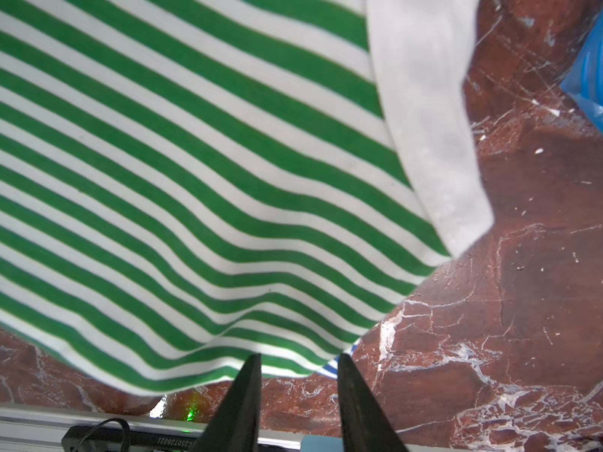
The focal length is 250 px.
**Please determine how far apart the spot at pixel <506, 402> and the spot at pixel <488, 388> are. In inches, please. Answer in JSON.**
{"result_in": 0.9}

**For the log: distance between the spot at pixel <65, 414> and the spot at pixel <102, 175> (inches)? Answer in JSON.**
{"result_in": 10.3}

**Taking 10in as the threshold, is the spot at pixel <530, 246> beyond it from the camera? Answer in JSON.**
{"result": false}

**I'm wondering how far the spot at pixel <18, 109> is from the spot at pixel <530, 246>. In inches, please. Answer in JSON.**
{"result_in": 9.7}

**the spot at pixel <38, 357> further than 20in from cam
Answer in JSON.**
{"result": false}

**17in: is the spot at pixel <65, 414> farther than that from the camera? Answer in JSON.**
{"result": false}

**Find the distance between the spot at pixel <18, 109> and the camera. In inches, please. Answer in JSON.**
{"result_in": 3.3}

**If I'm looking through this camera, how far away is the spot at pixel <488, 388> (inches)? Answer in JSON.**
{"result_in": 7.8}

